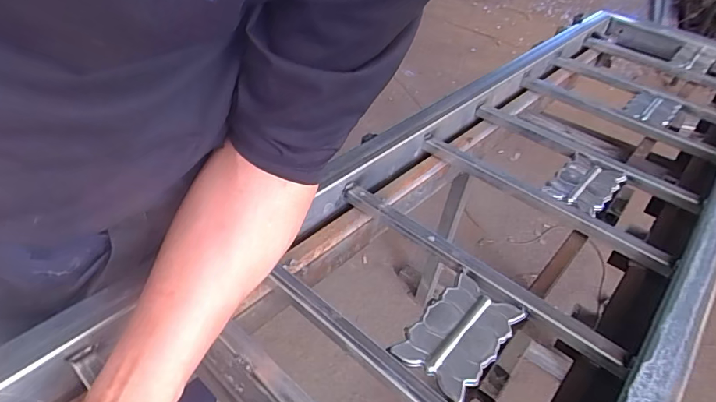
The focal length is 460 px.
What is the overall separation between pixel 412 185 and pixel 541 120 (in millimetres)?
381

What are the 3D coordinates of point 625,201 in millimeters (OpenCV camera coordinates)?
(385, 1, 658)

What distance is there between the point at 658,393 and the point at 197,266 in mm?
407

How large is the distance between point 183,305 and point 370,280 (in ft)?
4.414

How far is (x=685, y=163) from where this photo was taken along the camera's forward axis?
0.752m

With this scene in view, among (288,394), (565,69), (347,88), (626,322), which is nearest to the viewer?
(347,88)

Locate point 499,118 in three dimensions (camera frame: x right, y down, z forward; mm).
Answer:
(259, -150, 835)

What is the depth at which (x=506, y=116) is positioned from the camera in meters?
0.856

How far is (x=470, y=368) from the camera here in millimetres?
429

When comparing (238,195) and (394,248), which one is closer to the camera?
(238,195)

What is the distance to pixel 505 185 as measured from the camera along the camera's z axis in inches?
26.07

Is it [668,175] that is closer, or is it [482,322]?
[482,322]

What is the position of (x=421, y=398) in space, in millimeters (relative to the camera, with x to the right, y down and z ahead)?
(55, 171, 395)

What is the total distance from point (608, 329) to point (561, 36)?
799 mm

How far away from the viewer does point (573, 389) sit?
1.433 ft

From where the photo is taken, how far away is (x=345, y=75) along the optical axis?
284mm

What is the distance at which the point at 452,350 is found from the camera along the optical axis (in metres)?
0.437

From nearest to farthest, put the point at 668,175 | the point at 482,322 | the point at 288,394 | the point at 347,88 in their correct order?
the point at 347,88 < the point at 288,394 < the point at 482,322 < the point at 668,175

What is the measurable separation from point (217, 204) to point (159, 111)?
10.0cm

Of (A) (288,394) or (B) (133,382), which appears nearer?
(B) (133,382)

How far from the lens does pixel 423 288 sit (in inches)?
60.93

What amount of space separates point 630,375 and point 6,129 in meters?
0.504

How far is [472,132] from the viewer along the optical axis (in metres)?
0.802
